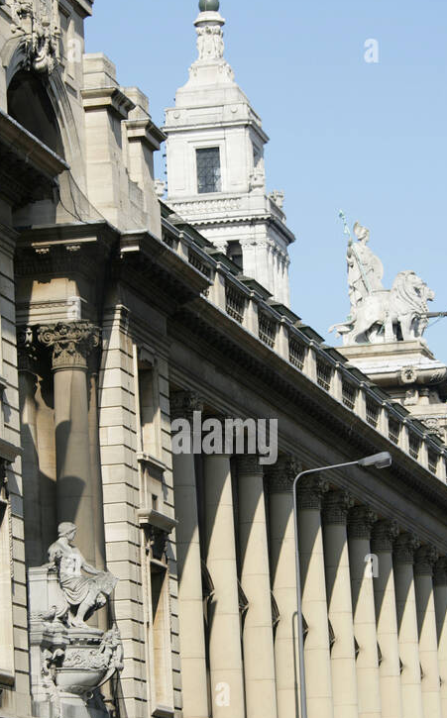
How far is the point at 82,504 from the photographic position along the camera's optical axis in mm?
44507

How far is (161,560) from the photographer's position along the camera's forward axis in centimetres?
4909

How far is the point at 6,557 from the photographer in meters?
39.8

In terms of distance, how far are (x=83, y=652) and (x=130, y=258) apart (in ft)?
30.1

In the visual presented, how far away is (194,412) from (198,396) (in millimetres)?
802

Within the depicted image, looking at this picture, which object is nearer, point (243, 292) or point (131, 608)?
point (131, 608)

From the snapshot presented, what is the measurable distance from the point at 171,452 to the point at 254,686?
1023 cm

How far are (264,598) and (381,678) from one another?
53.4ft

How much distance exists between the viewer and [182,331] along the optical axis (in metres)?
54.1

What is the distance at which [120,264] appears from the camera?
47300 mm

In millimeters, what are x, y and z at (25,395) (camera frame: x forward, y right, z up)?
(46248, -3983, -736)

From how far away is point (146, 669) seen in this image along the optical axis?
47035 millimetres

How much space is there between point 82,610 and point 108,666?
115 cm

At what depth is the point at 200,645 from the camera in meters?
54.3

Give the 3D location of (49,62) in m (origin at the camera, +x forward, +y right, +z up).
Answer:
(45.54, -3.42, 5.81)

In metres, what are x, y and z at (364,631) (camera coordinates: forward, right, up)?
(73.69, 4.53, -8.76)

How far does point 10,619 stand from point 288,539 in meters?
26.0

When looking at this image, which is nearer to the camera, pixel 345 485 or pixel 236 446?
pixel 236 446

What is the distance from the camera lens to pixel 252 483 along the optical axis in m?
61.6

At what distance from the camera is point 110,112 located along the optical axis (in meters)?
48.5

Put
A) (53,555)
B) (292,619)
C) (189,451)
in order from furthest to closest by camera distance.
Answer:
(292,619), (189,451), (53,555)

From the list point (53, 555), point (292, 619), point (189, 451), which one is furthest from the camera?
point (292, 619)

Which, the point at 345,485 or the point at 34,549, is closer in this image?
the point at 34,549
